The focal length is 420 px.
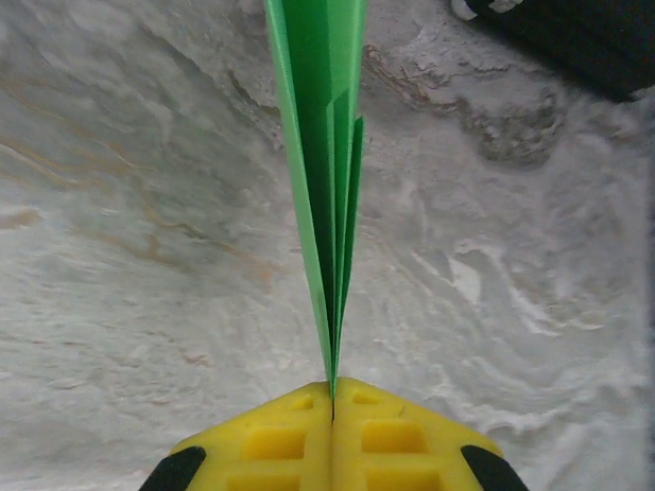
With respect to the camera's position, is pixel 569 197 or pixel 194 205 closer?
pixel 194 205

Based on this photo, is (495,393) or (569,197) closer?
(495,393)

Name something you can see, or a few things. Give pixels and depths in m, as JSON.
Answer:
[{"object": "paper plane", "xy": [323, 150], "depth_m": 0.079}]

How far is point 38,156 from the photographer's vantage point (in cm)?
15.9

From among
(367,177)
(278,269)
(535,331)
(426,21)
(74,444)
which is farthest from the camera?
(535,331)

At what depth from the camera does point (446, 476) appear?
0.057 metres

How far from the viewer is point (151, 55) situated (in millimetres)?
181

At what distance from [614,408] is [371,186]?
286 mm

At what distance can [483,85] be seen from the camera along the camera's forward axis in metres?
0.283

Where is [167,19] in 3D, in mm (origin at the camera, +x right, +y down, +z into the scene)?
(-72, -102, 185)

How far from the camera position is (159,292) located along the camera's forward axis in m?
0.177

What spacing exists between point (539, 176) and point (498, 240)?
2.71 inches

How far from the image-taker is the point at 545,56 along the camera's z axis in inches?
11.75

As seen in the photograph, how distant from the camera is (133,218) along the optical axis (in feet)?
0.569

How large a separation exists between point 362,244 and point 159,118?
118mm

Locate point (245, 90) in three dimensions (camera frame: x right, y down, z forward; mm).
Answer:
(-40, -75, 201)

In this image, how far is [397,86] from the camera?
247 mm
